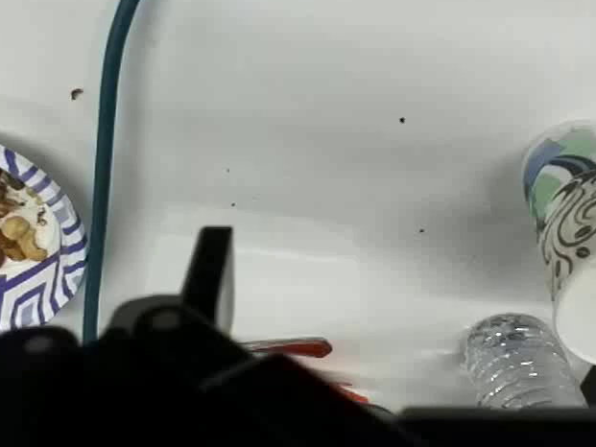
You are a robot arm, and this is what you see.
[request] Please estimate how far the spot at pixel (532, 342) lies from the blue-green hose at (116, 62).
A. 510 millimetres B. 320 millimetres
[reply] B
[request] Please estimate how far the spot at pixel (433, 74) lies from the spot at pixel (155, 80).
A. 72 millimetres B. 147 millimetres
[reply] B
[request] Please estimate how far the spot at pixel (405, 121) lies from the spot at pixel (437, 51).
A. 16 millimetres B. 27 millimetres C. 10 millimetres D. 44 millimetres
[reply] D
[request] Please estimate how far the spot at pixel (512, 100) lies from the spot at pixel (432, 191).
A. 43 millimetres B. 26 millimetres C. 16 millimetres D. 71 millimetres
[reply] D
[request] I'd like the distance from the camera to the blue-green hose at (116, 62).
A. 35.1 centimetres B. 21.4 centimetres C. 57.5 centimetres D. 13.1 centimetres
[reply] A
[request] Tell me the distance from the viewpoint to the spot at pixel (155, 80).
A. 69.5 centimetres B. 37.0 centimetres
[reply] B
